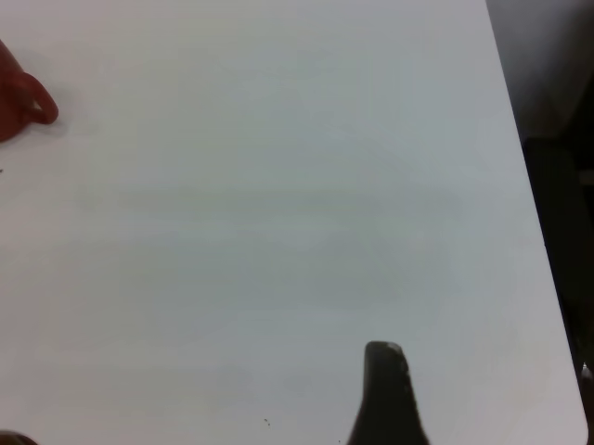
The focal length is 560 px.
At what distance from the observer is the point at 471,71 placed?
2.039 ft

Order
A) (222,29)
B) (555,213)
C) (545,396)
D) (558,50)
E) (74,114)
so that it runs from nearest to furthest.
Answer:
(545,396)
(74,114)
(222,29)
(555,213)
(558,50)

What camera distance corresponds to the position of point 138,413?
445 mm

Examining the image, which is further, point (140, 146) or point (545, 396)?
point (140, 146)

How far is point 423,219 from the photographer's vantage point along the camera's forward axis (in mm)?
532

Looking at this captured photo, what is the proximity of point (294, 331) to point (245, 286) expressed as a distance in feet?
0.194

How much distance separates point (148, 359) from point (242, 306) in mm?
88

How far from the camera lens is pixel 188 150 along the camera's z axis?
568 mm

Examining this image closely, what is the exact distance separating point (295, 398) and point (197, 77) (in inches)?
14.05

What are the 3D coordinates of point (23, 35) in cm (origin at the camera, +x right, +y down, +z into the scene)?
(-30.2, -21.6, 64.2)

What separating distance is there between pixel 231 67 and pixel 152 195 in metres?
0.179

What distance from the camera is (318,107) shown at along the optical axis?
59.6 centimetres

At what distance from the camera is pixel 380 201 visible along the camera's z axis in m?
0.541

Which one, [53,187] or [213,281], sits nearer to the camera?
[213,281]

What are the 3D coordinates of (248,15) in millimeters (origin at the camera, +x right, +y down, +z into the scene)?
(-51, -247, 661)

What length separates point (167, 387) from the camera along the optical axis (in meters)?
0.455

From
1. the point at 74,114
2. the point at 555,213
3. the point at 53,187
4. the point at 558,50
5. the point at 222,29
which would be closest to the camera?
the point at 53,187

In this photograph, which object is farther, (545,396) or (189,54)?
(189,54)

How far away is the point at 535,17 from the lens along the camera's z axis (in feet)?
3.415

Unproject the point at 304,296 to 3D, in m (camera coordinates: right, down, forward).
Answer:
(0.011, 0.060, 0.494)

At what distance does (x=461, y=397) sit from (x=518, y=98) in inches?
37.22

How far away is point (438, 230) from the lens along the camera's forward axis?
526 mm

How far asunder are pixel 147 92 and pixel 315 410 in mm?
371
